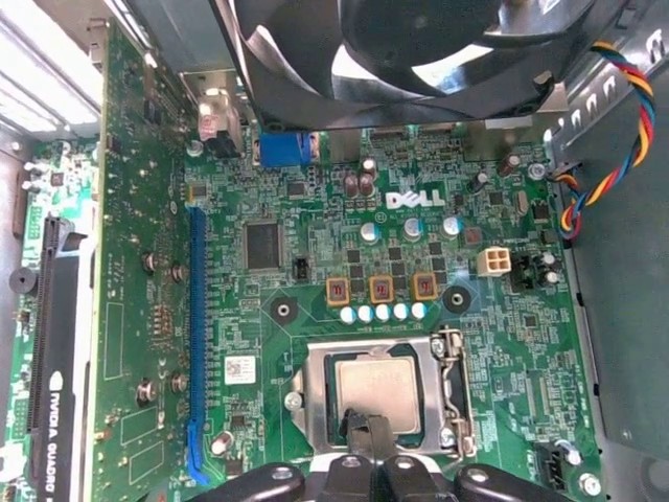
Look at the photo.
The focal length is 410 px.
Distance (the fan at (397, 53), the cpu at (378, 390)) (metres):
0.123
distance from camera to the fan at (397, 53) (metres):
0.107
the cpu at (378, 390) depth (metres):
0.167
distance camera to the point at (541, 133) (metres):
0.187
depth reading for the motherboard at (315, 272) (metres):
0.184
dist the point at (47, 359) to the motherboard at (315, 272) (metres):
0.103
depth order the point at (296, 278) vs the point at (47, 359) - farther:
point at (296, 278)
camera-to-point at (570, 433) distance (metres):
0.168
